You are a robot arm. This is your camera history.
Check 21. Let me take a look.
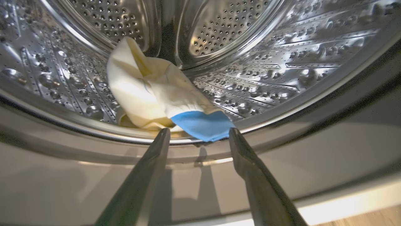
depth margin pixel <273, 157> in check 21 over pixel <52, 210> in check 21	45 millimetres
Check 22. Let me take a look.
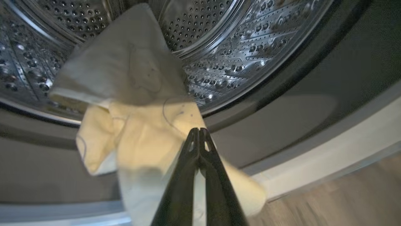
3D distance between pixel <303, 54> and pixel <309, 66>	13 millimetres
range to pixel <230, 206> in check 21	126 millimetres
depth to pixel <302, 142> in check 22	123 millimetres
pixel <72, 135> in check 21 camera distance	141 millimetres
